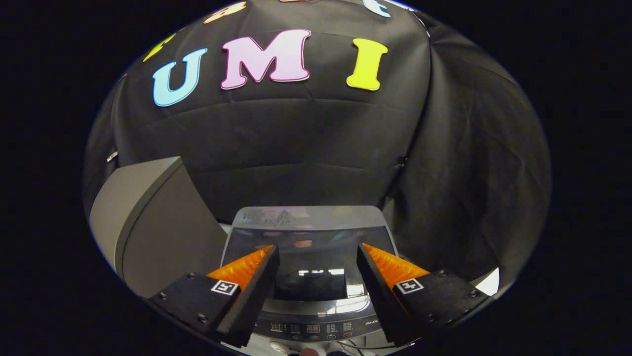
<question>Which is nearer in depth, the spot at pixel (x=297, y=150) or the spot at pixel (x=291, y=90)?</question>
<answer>The spot at pixel (x=291, y=90).</answer>
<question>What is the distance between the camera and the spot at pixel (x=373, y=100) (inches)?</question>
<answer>22.7 inches.</answer>
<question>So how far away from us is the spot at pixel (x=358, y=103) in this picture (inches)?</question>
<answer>23.0 inches.</answer>
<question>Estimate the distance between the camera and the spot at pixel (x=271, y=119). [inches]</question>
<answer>23.0 inches.</answer>
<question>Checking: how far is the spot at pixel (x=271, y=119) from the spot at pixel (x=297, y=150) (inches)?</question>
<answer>7.8 inches.</answer>
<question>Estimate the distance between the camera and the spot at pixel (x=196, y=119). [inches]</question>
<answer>19.5 inches.</answer>
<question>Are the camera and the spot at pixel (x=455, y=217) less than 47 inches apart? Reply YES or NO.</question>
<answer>YES.</answer>
